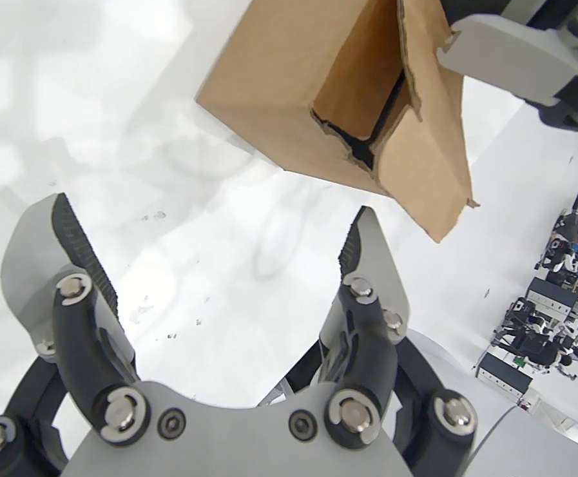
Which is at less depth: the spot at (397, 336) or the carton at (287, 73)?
The spot at (397, 336)
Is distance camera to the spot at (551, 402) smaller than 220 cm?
No
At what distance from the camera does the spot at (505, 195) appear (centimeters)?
Around 340.3 cm
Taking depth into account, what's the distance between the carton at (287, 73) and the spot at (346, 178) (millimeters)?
Around 57 mm
